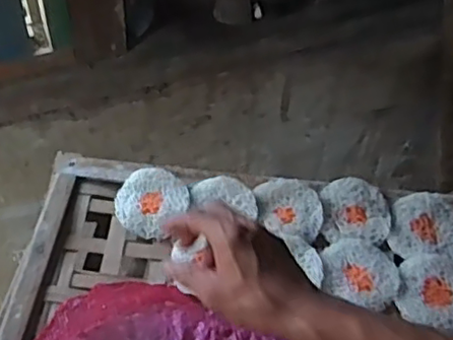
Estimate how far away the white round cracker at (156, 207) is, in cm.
67.4
